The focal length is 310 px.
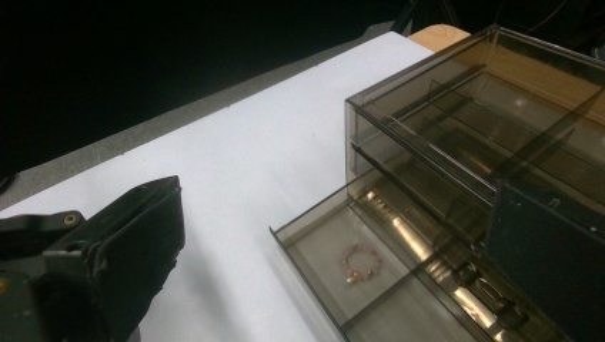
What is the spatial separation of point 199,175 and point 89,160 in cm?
119.4

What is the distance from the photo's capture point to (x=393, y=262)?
220 millimetres

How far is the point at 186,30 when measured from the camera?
37.52 inches

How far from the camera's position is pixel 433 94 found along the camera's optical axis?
216mm

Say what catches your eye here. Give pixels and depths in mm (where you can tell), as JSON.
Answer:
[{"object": "small pink beaded bracelet", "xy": [360, 260]}, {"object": "bottom drawer", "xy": [336, 275], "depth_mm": 219}]

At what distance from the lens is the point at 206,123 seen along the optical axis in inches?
13.72

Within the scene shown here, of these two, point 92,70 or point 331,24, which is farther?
point 331,24

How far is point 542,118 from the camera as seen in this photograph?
0.217 meters

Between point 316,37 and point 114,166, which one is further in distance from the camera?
point 316,37

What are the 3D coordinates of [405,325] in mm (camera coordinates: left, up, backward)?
(-65, -98, -194)

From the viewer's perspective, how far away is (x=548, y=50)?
0.196 m

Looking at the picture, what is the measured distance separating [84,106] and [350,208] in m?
1.089

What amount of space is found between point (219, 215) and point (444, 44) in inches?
14.63

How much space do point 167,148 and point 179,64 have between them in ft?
2.622

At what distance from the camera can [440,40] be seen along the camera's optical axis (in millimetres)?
427

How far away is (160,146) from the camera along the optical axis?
13.13 inches

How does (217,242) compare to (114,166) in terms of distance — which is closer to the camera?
(217,242)

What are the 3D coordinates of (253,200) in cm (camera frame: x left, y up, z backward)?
(4.3, -2.6, -27.3)
